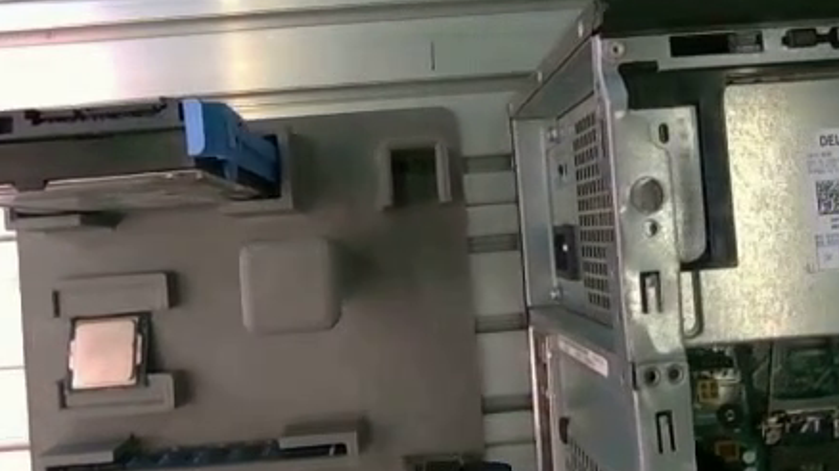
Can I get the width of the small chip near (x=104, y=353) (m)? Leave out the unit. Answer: 0.034
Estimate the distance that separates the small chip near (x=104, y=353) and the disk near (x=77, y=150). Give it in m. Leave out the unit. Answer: 0.165
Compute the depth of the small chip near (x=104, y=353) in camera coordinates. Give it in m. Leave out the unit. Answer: 0.354
